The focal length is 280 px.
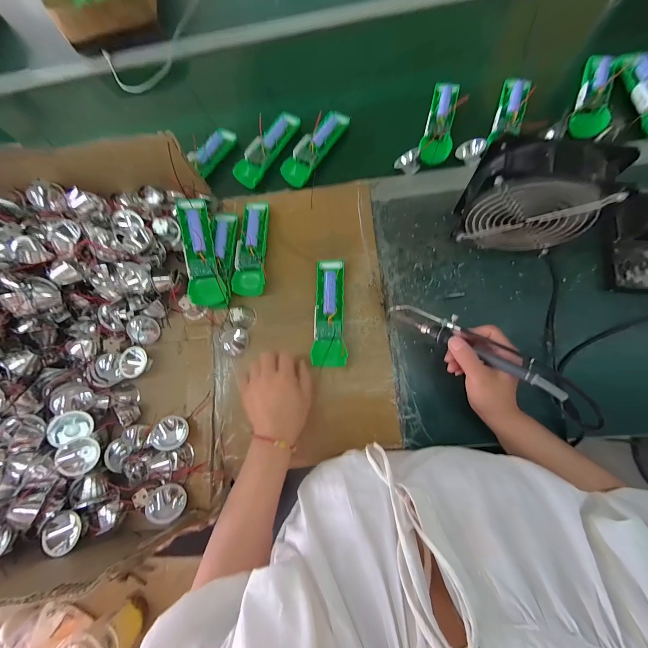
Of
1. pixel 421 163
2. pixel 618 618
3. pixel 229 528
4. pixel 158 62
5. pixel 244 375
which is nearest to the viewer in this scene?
pixel 618 618

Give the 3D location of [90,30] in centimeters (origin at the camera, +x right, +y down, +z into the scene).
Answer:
(-45.5, -57.2, 53.7)

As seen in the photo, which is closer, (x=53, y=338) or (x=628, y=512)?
(x=628, y=512)

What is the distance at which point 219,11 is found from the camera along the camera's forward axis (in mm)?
603

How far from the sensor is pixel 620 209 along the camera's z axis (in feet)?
1.230

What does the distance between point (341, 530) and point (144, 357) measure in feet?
1.140

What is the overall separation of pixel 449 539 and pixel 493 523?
0.036 meters

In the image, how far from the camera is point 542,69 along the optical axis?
2.090 ft

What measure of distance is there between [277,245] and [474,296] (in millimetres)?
313

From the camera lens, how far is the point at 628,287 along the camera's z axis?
1.256 feet

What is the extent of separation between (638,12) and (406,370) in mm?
748

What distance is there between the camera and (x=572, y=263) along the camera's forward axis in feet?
1.337

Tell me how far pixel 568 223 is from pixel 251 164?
48.3cm

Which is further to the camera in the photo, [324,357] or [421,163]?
[421,163]

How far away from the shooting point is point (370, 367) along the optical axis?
40.4cm

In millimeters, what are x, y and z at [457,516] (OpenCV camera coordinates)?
(105, 152, 218)

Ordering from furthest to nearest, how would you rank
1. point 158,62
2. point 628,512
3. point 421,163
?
point 158,62 → point 421,163 → point 628,512

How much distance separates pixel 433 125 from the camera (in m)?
0.447

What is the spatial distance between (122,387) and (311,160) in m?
0.474

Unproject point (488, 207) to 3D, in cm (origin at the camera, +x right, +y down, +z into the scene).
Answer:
(20.5, -14.5, 34.4)

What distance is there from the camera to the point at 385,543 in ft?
0.673

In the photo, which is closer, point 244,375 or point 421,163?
point 244,375

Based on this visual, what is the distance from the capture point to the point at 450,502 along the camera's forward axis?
22.9 centimetres
